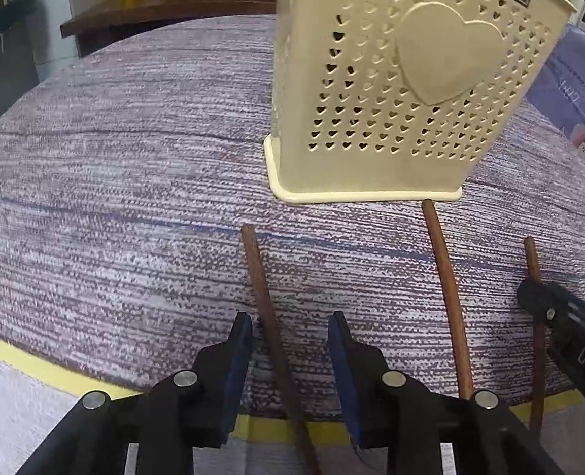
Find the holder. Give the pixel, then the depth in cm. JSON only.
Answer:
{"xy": [396, 68], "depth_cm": 11.0}

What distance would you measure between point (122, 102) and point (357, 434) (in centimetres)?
28.0

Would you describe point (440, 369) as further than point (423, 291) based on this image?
No

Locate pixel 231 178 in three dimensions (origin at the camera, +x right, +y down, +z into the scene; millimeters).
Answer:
(-36, -35, 179)

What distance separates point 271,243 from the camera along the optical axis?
0.515 feet

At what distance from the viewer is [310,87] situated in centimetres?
11.7

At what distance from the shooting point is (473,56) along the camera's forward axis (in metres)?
0.103

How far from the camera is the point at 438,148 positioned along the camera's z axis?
0.508ft

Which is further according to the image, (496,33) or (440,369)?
(440,369)

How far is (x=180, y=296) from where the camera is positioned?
13.4cm

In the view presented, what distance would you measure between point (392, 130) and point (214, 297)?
0.116 meters

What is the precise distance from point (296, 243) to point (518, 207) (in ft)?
0.614

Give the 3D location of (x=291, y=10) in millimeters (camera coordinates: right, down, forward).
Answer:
(0, -85, 94)

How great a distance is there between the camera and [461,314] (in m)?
0.140

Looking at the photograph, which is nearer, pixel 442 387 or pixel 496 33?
pixel 496 33

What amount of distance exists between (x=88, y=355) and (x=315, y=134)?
14.7 cm

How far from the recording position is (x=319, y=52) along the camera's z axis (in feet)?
0.339

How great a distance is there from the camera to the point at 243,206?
0.553 ft
